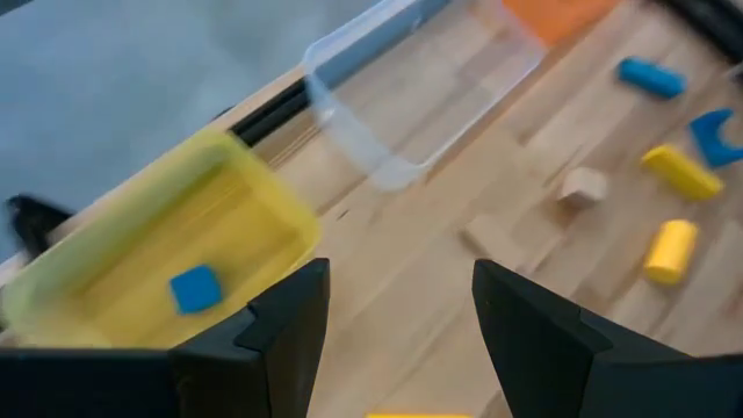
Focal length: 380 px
Current distance from fingertips to the yellow bin at pixel (175, 249), in millimetres?
Answer:
279
